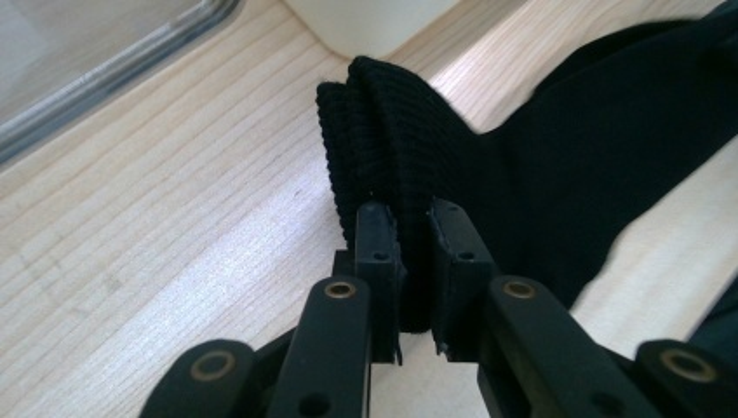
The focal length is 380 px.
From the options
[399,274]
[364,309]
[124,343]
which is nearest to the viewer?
[364,309]

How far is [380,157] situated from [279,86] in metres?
0.105

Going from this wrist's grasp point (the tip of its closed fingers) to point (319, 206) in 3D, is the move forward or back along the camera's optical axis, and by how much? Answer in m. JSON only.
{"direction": "forward", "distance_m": 0.061}

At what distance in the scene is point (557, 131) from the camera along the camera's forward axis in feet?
0.610

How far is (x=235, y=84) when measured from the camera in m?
0.181

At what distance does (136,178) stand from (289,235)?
0.073 meters

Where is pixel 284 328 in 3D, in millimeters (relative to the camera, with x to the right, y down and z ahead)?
(-37, 51, 163)

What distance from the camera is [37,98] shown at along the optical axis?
0.556 ft

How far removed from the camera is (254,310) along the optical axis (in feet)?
0.535

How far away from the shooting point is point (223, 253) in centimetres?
16.6

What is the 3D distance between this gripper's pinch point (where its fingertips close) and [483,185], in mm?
76

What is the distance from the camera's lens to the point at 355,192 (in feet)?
0.351

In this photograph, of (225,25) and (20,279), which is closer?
(20,279)

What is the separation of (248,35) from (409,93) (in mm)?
119

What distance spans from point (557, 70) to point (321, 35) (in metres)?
0.126

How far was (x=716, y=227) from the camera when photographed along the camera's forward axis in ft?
0.635

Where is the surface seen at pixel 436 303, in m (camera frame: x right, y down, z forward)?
(0.015, 0.022, 0.086)

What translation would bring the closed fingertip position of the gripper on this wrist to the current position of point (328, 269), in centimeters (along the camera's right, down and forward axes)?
(-2.8, 1.9, 5.6)

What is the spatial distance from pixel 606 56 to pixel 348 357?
22.1 cm

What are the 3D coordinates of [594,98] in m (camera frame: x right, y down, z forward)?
(0.114, -0.056, 0.191)

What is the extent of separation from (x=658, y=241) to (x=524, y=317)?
0.173 meters

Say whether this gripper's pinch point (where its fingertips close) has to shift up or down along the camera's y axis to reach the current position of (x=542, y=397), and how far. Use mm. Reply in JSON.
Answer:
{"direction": "down", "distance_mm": 19}

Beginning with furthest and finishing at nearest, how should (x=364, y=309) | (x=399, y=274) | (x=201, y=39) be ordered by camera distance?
(x=201, y=39), (x=399, y=274), (x=364, y=309)

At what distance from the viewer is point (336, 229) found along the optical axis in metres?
0.174

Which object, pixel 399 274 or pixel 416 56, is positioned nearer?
pixel 399 274

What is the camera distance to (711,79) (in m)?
0.195

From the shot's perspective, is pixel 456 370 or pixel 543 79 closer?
pixel 456 370
